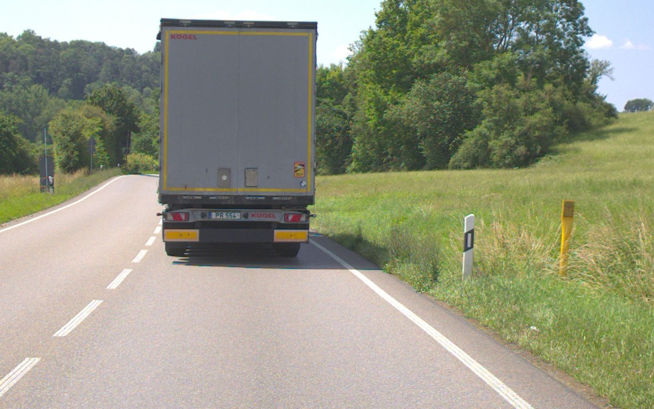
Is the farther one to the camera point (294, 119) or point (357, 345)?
point (294, 119)

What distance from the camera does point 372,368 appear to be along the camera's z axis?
12734mm

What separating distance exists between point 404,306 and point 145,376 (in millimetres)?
6797

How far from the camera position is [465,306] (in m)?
18.7

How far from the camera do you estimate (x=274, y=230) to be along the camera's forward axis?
1046 inches

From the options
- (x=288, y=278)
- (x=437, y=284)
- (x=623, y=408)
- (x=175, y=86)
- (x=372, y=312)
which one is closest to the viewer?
(x=623, y=408)

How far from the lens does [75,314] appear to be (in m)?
17.0

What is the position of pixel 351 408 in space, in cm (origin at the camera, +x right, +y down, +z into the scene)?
(17, 134, 1069)

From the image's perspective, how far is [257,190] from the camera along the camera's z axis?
25563 millimetres

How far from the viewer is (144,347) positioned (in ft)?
46.1

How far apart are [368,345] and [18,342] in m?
3.10

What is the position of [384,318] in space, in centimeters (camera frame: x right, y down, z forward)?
(61, 119, 1712)

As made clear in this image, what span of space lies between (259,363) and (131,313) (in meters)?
4.57

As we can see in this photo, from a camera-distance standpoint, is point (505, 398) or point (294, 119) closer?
point (505, 398)

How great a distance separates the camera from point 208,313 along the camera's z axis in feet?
57.4

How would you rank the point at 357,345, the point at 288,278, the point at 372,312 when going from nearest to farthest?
the point at 357,345 < the point at 372,312 < the point at 288,278

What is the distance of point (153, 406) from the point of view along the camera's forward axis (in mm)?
10562

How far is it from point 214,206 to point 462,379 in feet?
46.1

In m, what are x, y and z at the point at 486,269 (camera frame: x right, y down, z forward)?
(2.08, 0.84, 21.11)

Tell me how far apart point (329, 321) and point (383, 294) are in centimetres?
370

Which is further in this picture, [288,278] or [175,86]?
[175,86]

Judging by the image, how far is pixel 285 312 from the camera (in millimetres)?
17711

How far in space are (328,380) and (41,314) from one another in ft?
18.8
